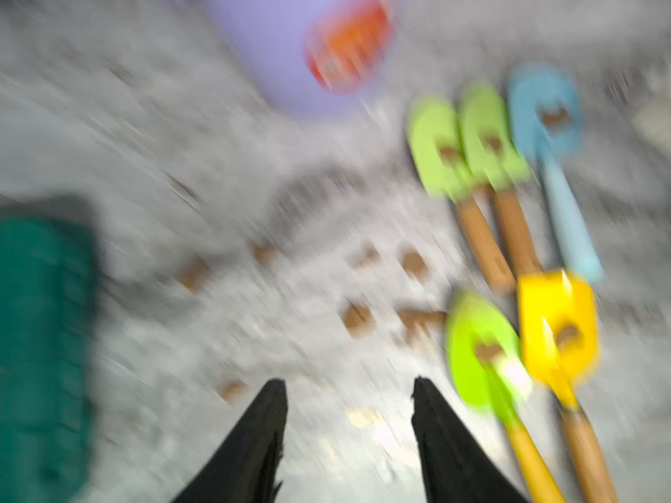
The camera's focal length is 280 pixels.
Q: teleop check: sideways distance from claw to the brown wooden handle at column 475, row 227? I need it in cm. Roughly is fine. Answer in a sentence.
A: Lining my fingers up with the brown wooden handle at column 475, row 227 takes a sideways move of 11 cm right.
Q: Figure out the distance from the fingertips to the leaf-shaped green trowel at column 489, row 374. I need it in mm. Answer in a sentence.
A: Measured from the fingertips, the leaf-shaped green trowel at column 489, row 374 is 217 mm away.
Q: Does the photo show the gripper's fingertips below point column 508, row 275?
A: Yes.
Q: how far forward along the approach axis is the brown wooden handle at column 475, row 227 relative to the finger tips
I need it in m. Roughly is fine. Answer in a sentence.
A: The gripper's remaining advance to be level with the brown wooden handle at column 475, row 227 is 0.18 m.
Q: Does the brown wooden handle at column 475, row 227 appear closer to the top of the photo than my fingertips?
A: Yes.
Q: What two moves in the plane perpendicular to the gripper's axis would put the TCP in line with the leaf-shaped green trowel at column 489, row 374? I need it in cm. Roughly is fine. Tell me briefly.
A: Move 13 cm right and 13 cm down.
